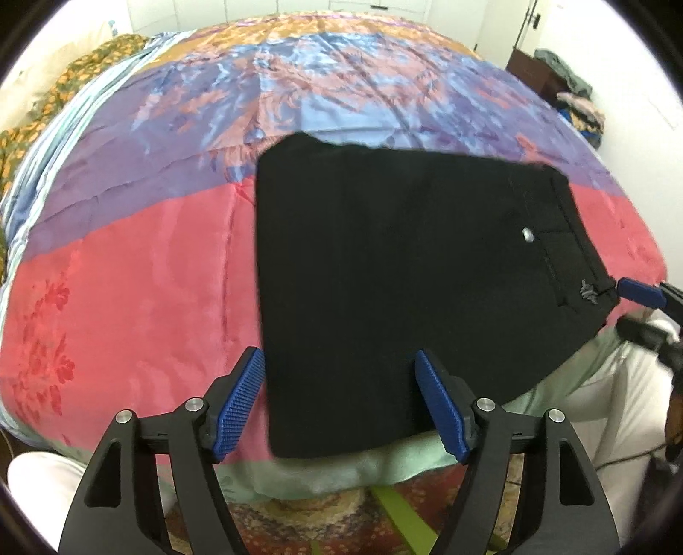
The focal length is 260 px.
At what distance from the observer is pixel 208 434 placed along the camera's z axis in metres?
0.06

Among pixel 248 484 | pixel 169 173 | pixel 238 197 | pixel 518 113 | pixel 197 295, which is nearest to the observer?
pixel 248 484

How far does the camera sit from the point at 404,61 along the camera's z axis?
1.400ft

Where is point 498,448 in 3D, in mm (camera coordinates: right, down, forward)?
(43, 45, 50)

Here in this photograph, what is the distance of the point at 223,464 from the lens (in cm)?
12.9

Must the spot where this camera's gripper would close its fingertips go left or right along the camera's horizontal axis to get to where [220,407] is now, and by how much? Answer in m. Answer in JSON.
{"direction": "left", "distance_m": 0.037}

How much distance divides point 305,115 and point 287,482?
0.41m

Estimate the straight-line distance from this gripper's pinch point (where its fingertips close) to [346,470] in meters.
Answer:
0.09

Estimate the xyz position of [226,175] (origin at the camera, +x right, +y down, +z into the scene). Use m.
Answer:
(-0.121, -0.116, 0.253)

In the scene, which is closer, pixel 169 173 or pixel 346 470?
pixel 346 470

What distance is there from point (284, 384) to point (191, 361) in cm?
7.0

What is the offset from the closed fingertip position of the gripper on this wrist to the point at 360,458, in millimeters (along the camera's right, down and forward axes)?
(14, 74, 4)

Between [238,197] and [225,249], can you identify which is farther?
[238,197]

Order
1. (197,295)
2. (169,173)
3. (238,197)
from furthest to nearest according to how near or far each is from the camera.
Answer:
(169,173), (238,197), (197,295)

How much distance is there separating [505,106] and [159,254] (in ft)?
2.16

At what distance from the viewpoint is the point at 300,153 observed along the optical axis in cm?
21.5

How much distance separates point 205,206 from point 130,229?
0.312 ft

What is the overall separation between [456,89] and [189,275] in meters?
0.56

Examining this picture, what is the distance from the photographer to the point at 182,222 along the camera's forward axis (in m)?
0.21

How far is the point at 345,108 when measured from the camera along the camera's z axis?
0.33 metres

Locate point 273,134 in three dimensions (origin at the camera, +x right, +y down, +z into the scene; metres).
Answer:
(-0.083, -0.190, 0.296)

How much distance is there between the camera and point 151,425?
0.06 m

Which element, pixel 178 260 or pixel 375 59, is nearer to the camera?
pixel 178 260

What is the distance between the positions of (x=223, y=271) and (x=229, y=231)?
0.04 metres

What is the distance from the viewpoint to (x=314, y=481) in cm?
13.5

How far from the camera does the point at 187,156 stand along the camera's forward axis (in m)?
0.28

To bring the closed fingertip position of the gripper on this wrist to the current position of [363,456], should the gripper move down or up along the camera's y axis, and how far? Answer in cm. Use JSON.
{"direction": "down", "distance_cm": 7.3}
